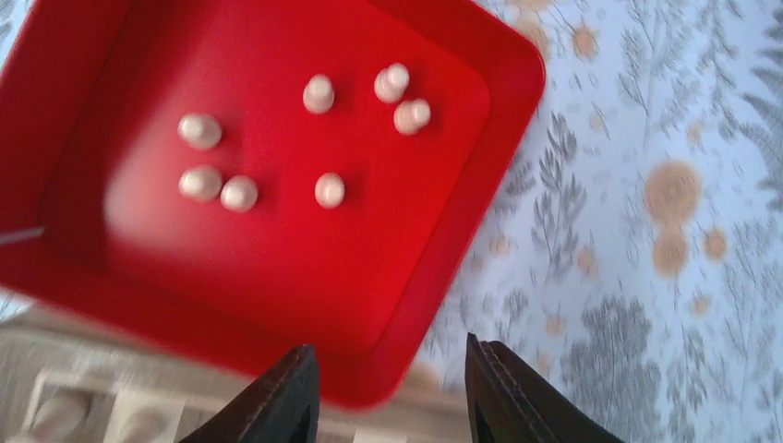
### distance from camera to the red tray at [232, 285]? No need to be exact.
210 millimetres.

### Would a move to the left bring the gripper in line with the red tray? Reply YES or NO.
YES.

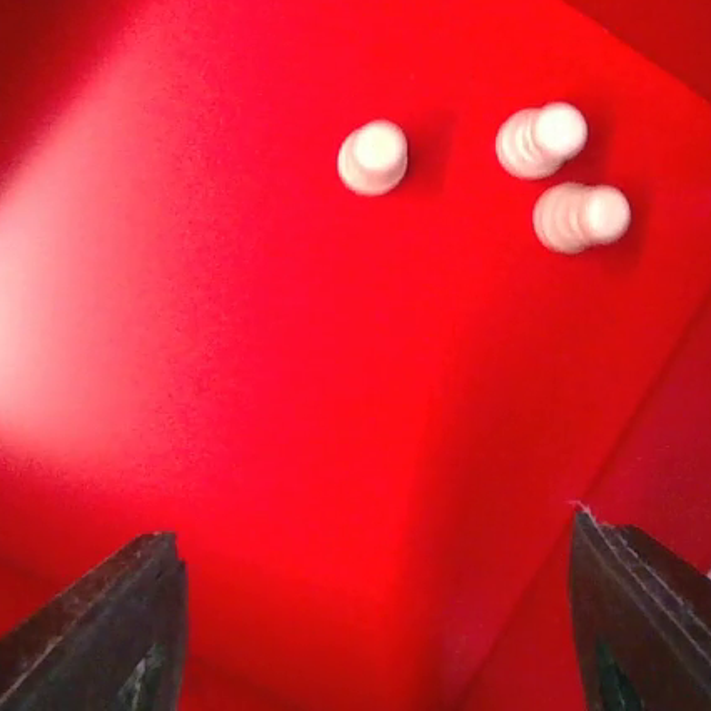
### distance from camera to the red tray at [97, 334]? No need to be exact.
168 millimetres.

### Would a move to the left bring the gripper in line with the red tray? Reply YES or NO.
YES.

